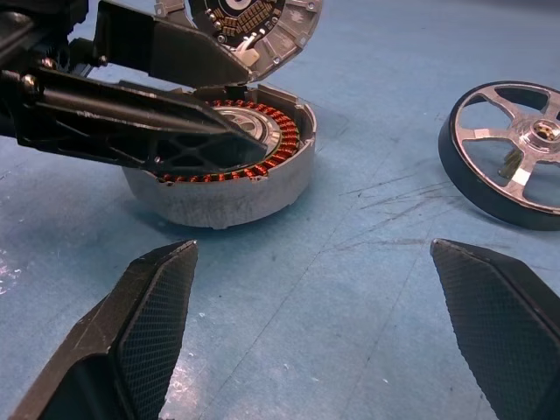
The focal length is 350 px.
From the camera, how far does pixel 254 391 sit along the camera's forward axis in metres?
0.116

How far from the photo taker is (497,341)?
7.2cm

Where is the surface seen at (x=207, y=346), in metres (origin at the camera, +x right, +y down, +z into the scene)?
(-0.026, 0.050, 0.127)

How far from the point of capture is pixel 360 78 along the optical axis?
0.279 metres

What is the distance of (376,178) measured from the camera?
192 millimetres

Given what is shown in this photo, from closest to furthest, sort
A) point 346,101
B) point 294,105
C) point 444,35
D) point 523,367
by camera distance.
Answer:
1. point 523,367
2. point 294,105
3. point 346,101
4. point 444,35

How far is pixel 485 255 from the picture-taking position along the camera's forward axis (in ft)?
0.262

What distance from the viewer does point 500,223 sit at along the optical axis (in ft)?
0.553

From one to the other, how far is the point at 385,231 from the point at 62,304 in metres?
0.144

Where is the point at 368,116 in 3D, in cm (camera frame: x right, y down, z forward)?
(6.3, -6.5, 23.8)

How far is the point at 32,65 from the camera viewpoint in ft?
0.352

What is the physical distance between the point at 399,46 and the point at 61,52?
0.293 metres

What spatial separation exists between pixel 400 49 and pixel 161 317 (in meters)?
0.333

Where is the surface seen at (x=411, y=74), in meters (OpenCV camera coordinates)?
(0.110, -0.112, 0.283)

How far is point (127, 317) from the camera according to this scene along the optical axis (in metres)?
0.063

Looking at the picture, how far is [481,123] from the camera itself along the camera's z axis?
22.8 cm

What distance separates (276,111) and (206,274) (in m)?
0.095

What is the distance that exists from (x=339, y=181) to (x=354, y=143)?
0.039 meters

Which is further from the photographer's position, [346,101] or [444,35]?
[444,35]

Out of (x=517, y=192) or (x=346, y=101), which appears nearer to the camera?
(x=517, y=192)

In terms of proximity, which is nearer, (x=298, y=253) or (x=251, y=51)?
(x=298, y=253)

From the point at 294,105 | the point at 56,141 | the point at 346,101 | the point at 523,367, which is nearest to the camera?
the point at 523,367

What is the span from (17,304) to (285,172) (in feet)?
0.405
